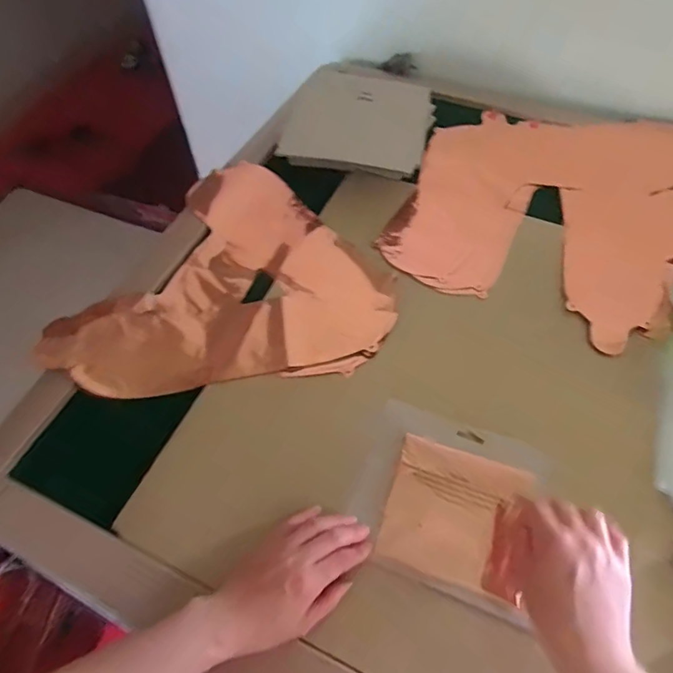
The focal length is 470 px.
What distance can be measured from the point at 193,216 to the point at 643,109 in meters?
0.751

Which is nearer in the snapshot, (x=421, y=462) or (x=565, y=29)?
(x=421, y=462)

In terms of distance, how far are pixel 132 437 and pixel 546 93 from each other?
84.4 cm

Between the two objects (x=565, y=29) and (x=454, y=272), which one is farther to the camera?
(x=565, y=29)

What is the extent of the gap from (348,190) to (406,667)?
59.3 centimetres

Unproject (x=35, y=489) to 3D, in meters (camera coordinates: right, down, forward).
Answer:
(-0.323, 0.163, 0.507)

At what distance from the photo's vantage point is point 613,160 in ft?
2.433

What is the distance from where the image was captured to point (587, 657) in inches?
12.37

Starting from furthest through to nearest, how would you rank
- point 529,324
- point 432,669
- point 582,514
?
point 529,324 > point 432,669 > point 582,514

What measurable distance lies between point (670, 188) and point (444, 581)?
2.115ft

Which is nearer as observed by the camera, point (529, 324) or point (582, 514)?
point (582, 514)

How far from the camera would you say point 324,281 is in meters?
0.621

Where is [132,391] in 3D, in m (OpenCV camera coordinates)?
(-0.239, 0.064, 0.554)

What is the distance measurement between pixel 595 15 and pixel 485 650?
2.889ft

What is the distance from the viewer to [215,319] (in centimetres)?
59.5

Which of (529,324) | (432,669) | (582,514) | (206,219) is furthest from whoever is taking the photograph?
(206,219)

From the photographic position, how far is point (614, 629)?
0.327 m

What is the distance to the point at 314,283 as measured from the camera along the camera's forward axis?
2.034ft

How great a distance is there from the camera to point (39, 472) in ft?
1.679

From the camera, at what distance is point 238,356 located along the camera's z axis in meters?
0.570

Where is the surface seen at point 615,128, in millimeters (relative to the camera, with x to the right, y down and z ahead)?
(458, -342, 778)

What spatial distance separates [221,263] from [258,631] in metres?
0.442

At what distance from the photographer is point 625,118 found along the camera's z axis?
0.807m
